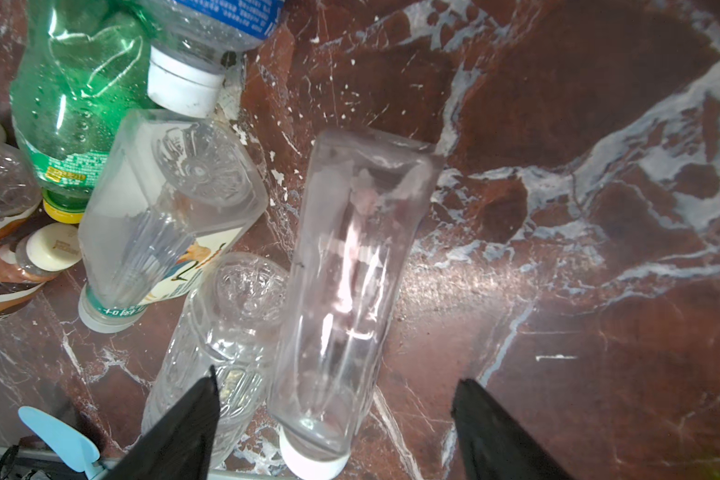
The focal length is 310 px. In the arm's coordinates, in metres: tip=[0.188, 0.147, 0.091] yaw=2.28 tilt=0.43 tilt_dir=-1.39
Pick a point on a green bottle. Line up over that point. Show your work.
Green bottle: at (81, 82)
Where the gripper would land: (346, 355)
Gap right in the image ≈ -0.128 m
Gap up in the image ≈ 0.092 m
Image right, in the arm's axes = (cos(yaw), sin(yaw)) = (cos(2.28), sin(2.28)) = (-0.651, 0.759)
Image up, in the arm's axes = (-sin(yaw), cos(yaw)) = (-0.759, -0.651)
Move = gap right * image right + gap up * image up = -0.128 * (-0.651, 0.759) + 0.092 * (-0.759, -0.651) = (0.013, -0.157) m
New position = tip + move = (0.188, 0.147) + (0.013, -0.157) = (0.201, -0.010) m
Length of the move = sqrt(0.013^2 + (-0.157)^2) = 0.158 m
Lined up before the move (within 0.02 m)? 0.158 >= 0.02, so no
